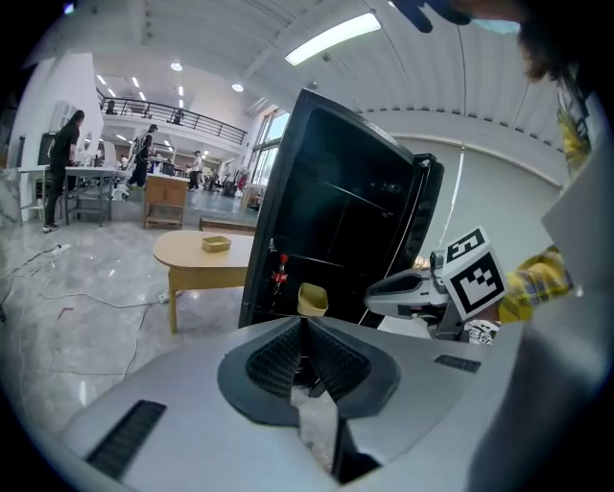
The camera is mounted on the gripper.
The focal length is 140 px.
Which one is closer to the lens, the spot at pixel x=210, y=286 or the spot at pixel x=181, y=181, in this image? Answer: the spot at pixel x=210, y=286
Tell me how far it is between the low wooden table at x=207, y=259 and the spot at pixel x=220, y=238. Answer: approximately 9 inches
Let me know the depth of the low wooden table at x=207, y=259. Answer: approximately 24 inches
